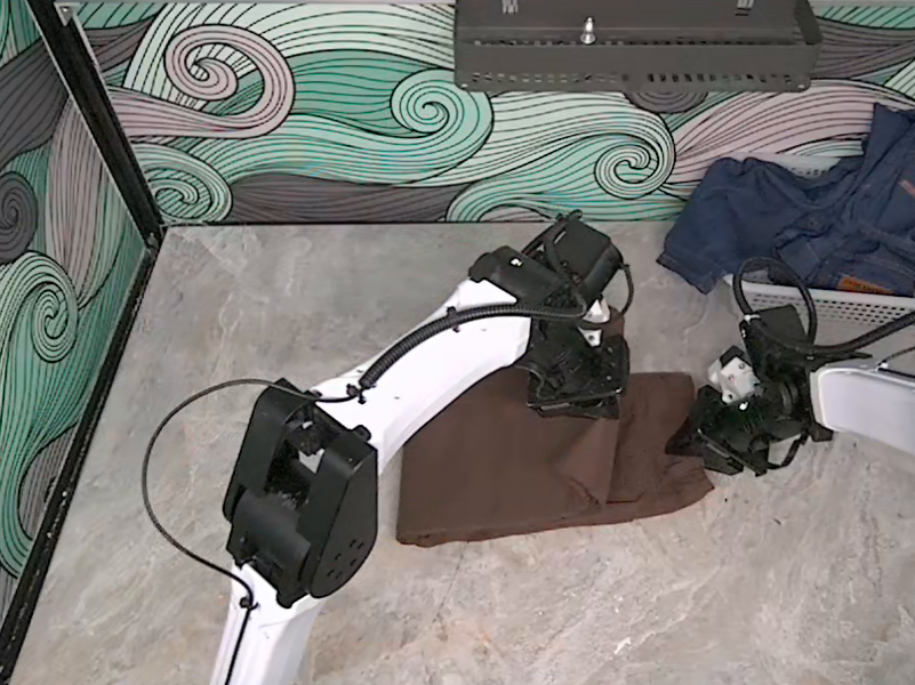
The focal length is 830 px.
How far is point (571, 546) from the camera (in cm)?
92.7
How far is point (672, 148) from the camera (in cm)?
120.5
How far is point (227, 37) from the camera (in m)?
1.050
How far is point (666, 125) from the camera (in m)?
1.177
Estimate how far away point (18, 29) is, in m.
0.969
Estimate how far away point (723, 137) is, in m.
1.196
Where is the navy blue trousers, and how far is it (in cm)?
(912, 170), 114.2 cm
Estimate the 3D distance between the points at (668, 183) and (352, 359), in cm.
53.7
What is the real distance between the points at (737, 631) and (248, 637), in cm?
51.8
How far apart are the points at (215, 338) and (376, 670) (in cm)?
49.9
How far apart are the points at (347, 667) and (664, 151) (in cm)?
79.2
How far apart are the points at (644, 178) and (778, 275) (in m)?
0.242
